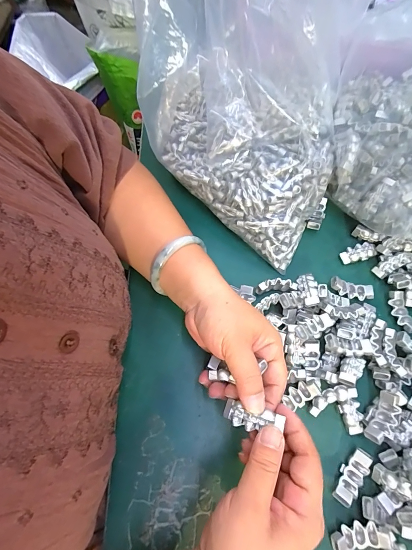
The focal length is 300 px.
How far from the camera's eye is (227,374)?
25.2cm

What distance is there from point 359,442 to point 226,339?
0.583 feet

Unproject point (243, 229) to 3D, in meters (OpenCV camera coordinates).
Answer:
(0.044, -0.052, 0.338)

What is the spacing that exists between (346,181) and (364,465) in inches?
11.52

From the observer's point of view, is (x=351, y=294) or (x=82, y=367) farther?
(x=351, y=294)

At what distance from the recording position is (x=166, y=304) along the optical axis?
0.32 m

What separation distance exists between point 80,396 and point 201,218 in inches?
9.54

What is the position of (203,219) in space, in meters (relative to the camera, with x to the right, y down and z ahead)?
(-0.003, -0.070, 0.371)

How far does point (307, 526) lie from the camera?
185mm

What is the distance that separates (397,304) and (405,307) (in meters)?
0.01

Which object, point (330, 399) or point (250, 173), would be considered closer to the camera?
point (330, 399)

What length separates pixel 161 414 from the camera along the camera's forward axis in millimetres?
292

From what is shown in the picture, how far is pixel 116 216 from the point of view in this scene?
0.29 metres

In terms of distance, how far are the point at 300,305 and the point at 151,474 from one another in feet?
0.72

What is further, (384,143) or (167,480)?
(384,143)

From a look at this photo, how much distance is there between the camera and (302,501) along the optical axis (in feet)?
0.63

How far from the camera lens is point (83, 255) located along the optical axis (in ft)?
0.71

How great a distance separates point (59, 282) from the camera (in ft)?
0.63

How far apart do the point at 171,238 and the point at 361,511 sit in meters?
0.30

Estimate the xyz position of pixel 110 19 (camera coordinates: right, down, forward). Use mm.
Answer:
(-224, -604, 700)

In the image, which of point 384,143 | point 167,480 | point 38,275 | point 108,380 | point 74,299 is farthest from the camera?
point 384,143

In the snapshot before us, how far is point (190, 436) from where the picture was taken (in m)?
0.29

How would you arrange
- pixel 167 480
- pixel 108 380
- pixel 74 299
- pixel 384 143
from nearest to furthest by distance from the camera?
pixel 74 299, pixel 108 380, pixel 167 480, pixel 384 143
